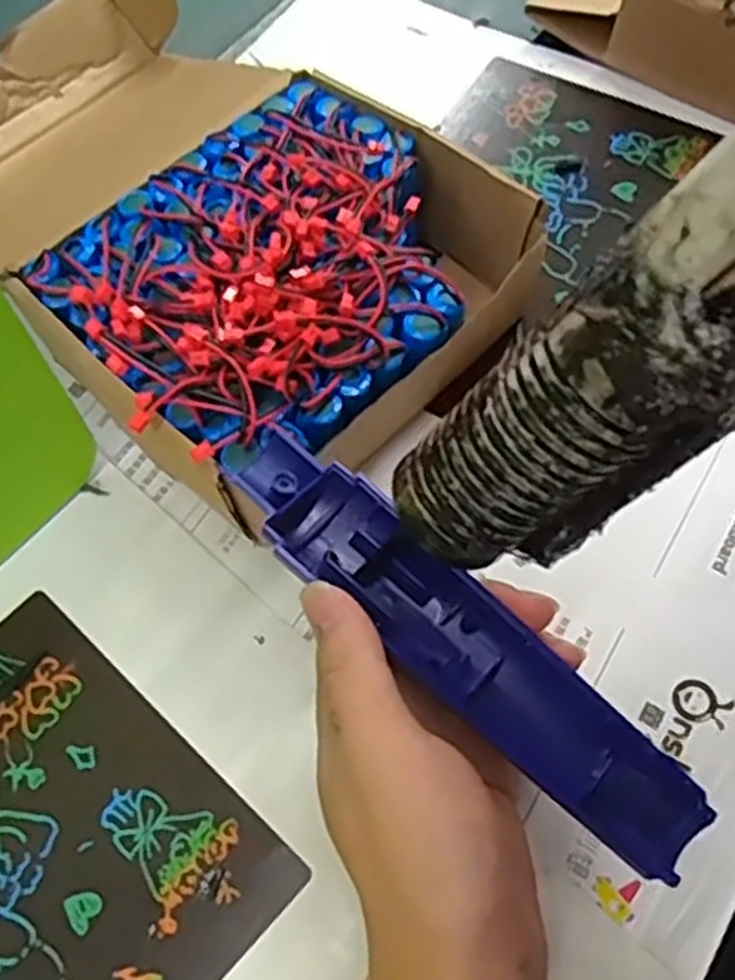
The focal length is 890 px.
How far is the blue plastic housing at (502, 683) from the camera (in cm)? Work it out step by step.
Endpoints: (243, 453), (683, 852)
Actual span ≈ 18.0 cm
Span in pixels = √((683 - 243)² + (852 - 453)²) = 594 px
Distance from the camera = focal length × actual span / span in pixels = 890 × 18.0 / 594 = 27.0 cm
